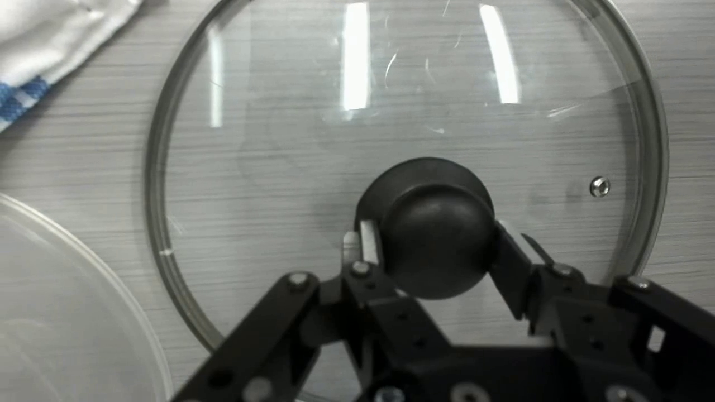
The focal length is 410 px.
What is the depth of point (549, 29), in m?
0.18
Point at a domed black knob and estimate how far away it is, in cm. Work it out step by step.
Position in the image: (425, 201)
Edges: (394, 166), (472, 286)
Size in the image = √((472 - 394)² + (286 - 166)²) = 143 px
Physical size ≈ 5.4 cm
Depth = focal length · physical size / size in the image = 410 · 5.4 / 143 = 15.5 cm
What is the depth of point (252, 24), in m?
0.17
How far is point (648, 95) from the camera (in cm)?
19.1
